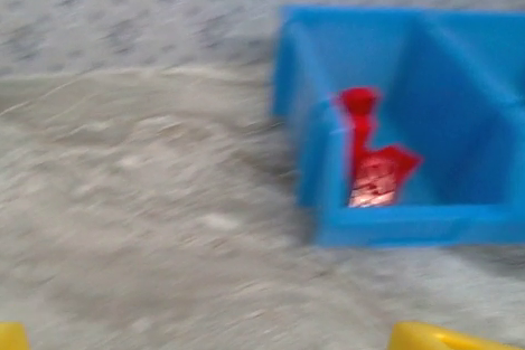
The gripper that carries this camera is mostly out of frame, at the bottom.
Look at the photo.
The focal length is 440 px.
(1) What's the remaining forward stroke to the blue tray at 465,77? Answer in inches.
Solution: The blue tray at 465,77: 12.2 in.
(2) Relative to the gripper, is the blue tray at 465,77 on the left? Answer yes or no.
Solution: no
